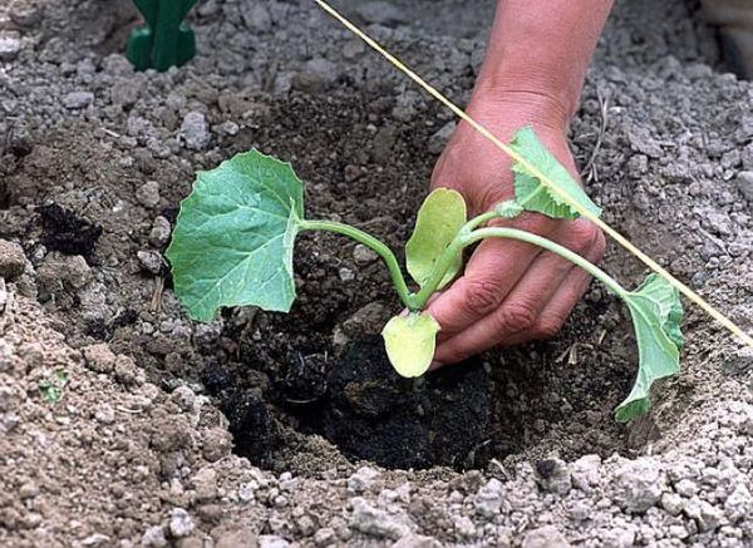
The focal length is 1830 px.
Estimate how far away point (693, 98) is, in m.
1.104
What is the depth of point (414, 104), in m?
1.081
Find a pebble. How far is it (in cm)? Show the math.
Location: (377, 521)
Opposite edges: (353, 511), (409, 532)
Size in the image = √((409 − 353)² + (532 − 511)²) = 60 px
Real size ≈ 2.7 cm
Depth = focal length × real size ÷ size in the image = 1830 × 2.7 ÷ 60 = 82.3 cm
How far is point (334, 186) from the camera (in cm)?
104.8
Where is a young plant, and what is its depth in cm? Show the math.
Location: (272, 218)
Opposite edges: (178, 226), (675, 294)
Size in the image = √((675 − 178)² + (294 − 226)²) = 502 px
Real size ≈ 24.1 cm
Depth = focal length × real size ÷ size in the image = 1830 × 24.1 ÷ 502 = 87.9 cm
